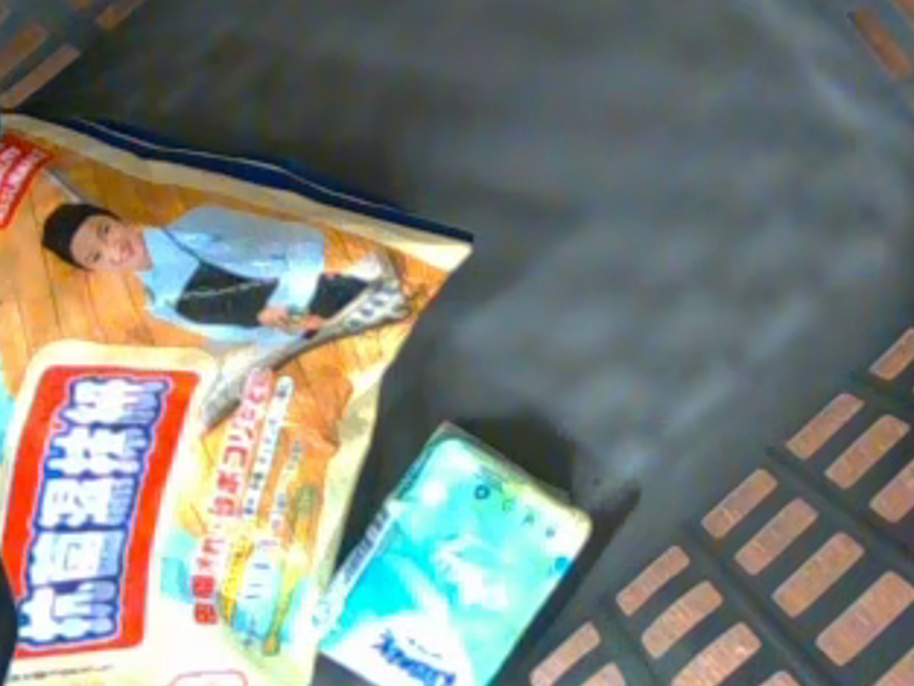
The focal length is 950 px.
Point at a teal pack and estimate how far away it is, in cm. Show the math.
Location: (454, 573)
Opposite edges: (374, 683), (520, 472)
Apparent span = sqrt((520 - 374)^2 + (683 - 472)^2) = 257 px
Actual span: about 7.7 cm
Depth = focal length * actual span / apparent span = 950 * 7.7 / 257 = 28.5 cm
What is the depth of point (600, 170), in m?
0.306
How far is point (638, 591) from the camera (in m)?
0.290
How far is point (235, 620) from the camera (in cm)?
27.4
